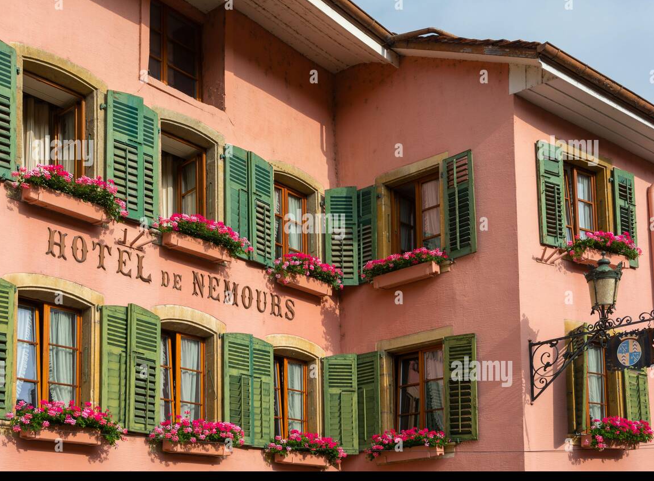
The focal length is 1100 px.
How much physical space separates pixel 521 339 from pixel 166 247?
3.92 m

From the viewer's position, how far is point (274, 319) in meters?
12.8

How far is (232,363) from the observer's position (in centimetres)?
1194

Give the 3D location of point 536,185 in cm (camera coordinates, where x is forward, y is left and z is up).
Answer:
(1266, -239, 63)

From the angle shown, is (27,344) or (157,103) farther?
(157,103)

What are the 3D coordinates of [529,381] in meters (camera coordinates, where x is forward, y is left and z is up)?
(11.83, -2.17, -1.51)

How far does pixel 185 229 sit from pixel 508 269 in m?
3.57

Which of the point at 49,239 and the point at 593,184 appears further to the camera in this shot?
the point at 593,184

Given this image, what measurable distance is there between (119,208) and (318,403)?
361 centimetres

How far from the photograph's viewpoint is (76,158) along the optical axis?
1123cm

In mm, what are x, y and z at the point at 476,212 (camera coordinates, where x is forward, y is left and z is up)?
(12680, -1712, 318)

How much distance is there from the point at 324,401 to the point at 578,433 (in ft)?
9.74

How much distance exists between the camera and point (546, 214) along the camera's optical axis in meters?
12.6

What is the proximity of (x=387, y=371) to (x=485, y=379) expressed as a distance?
1437 millimetres

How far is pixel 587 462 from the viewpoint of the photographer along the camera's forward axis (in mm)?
12096

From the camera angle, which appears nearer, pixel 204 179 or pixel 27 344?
pixel 27 344

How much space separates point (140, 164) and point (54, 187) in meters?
1.41

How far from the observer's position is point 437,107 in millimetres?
13446

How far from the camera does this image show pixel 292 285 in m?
12.9

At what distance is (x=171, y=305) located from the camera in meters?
11.6

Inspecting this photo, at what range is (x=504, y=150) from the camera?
12620 millimetres
